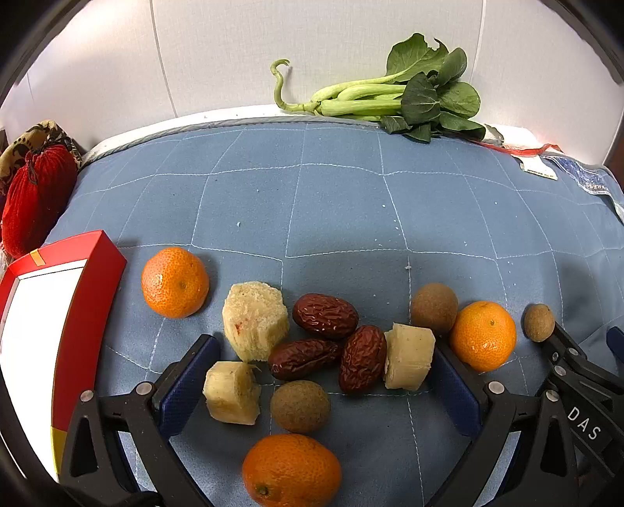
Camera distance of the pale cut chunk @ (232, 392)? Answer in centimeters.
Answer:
7.1
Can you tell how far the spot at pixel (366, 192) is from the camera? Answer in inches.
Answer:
5.7
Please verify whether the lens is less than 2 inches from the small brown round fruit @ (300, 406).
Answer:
Nope
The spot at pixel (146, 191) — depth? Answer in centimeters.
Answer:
15.4
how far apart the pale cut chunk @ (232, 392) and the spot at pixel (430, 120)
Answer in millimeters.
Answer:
249
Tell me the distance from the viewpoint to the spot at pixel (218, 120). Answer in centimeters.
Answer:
21.2
